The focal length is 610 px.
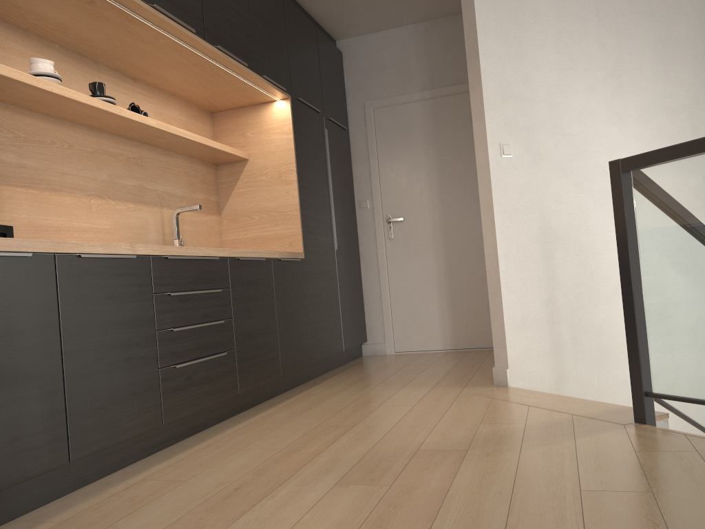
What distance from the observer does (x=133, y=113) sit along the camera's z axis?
9.87 feet

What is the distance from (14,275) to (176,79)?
6.51 ft

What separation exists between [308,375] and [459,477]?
225 centimetres

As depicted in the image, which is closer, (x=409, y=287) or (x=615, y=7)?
(x=615, y=7)

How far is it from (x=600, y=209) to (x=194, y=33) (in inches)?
96.9

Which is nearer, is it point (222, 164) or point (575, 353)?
point (575, 353)

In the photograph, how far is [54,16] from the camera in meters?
2.63

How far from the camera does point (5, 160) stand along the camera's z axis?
8.45 feet

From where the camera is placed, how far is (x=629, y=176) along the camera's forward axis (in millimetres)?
2322

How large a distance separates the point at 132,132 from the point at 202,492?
2.04m

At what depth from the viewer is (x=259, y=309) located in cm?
336

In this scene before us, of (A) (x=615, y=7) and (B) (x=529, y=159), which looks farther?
(A) (x=615, y=7)

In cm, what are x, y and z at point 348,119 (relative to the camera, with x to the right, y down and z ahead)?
(-3, -124, 521)

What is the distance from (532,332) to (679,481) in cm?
167

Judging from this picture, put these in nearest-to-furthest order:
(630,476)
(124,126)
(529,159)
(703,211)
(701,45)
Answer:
(630,476)
(703,211)
(124,126)
(529,159)
(701,45)

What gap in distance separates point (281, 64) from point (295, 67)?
9.3 inches

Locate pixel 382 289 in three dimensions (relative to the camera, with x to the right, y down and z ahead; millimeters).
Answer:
(250, 210, 5107)

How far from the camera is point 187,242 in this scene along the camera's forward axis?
3802mm

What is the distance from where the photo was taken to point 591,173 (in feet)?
11.8

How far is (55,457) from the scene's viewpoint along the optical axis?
1947 mm

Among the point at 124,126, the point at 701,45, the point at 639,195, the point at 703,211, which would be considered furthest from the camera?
the point at 701,45

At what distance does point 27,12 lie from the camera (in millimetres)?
2577

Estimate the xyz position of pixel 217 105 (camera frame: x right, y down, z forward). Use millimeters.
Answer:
(-903, -1059, 4074)
